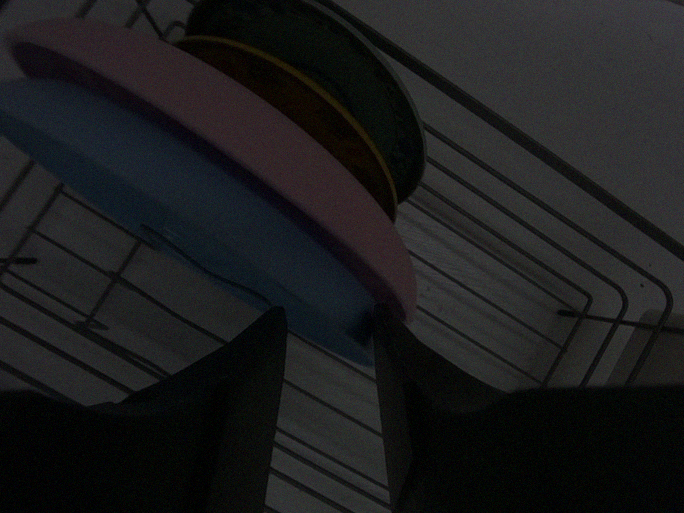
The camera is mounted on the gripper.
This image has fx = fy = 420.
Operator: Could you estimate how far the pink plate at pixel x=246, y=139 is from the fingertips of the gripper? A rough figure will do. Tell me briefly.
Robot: approx 66 millimetres
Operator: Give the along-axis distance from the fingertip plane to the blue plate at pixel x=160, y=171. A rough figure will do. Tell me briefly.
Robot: Close to 8 millimetres.
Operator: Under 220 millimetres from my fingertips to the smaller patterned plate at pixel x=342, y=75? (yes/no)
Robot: Yes.
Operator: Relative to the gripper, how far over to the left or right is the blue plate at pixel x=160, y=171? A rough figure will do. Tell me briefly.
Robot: Something like 43 millimetres left.
